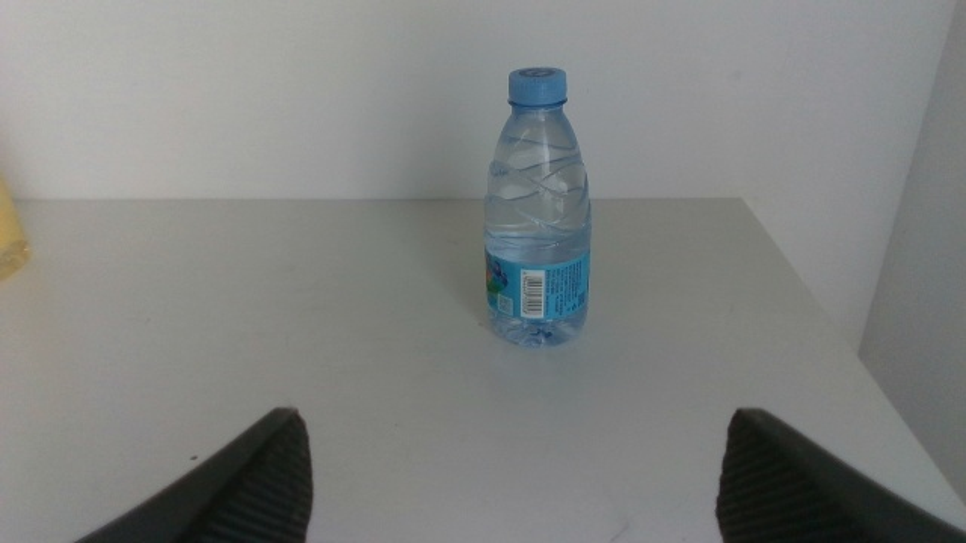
Prompt: Is the bottle at (538, 201) beyond where the jaws end up after a 0.38 m advance along their pointing direction? Write 1 for yes and 0 for no.
Response: 0

Prompt: Please state the horizontal and vertical adjustment that aligns the gripper's axis with the blue cap at (538, 83).
Response: Right by 0.022 m, up by 0.043 m

Prompt: gripper pushed 0.1 m where it points... still short of the blue cap at (538, 83)? Write 1 for yes and 0 for no.
Response: 1

Prompt: For the bottle at (538, 201), what's the left/right correction for the gripper?
Response: Right by 0.024 m

